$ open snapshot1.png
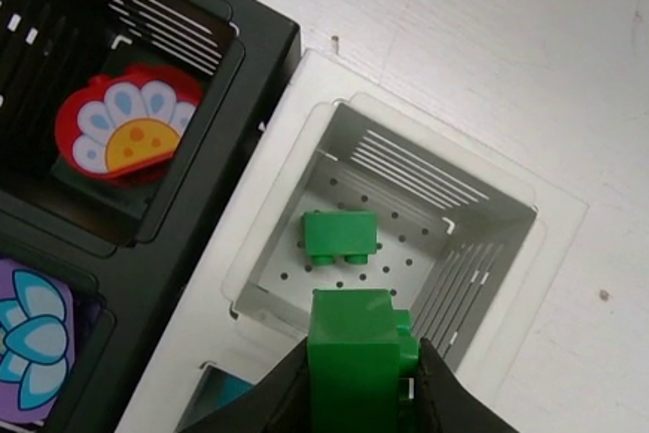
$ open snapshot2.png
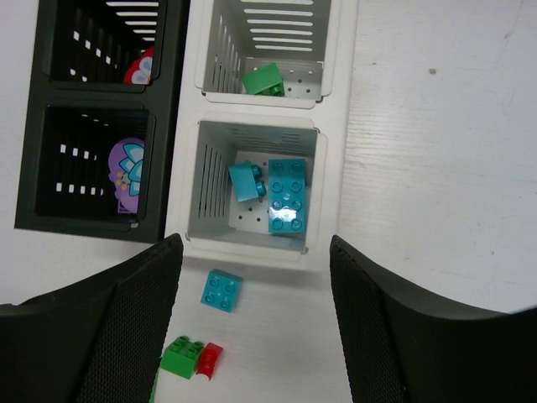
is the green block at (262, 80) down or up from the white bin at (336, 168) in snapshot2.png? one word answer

Up.

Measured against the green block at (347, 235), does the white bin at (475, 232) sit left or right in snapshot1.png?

Right.

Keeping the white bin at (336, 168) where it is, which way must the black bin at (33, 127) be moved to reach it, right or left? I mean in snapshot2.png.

Right.

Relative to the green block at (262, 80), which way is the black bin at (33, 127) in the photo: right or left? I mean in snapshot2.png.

Left.

